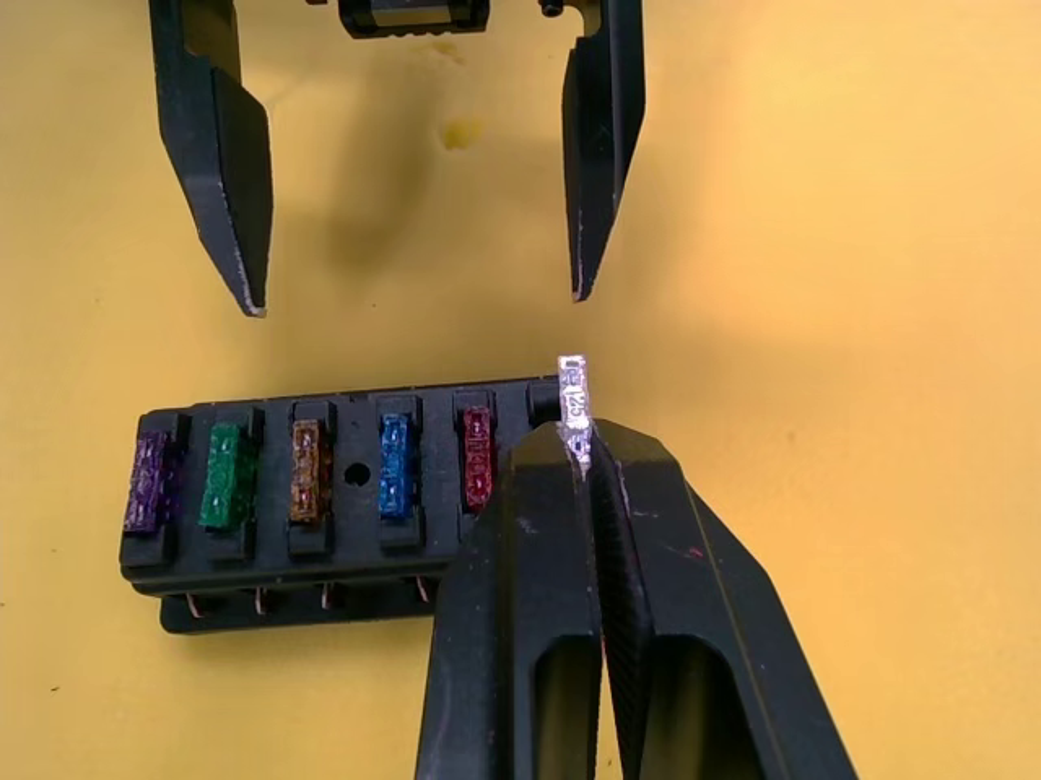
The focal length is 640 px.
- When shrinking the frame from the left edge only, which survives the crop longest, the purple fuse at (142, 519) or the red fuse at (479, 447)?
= the red fuse
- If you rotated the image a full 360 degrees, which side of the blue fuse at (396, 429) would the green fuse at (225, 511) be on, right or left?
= left
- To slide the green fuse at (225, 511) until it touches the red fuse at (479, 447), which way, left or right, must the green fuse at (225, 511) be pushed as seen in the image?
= right
